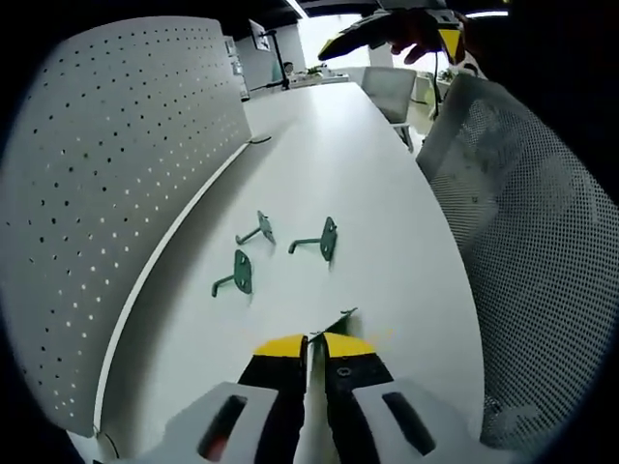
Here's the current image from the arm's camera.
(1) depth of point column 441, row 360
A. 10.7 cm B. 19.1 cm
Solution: A
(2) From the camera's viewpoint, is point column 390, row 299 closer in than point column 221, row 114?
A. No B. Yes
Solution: B
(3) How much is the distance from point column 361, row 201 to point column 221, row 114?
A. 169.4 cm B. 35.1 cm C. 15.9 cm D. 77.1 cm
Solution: B
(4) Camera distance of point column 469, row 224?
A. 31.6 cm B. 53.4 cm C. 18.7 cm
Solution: C
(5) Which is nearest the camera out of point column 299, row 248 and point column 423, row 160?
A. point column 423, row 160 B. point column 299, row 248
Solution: B
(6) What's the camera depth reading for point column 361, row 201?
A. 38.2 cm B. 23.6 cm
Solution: B
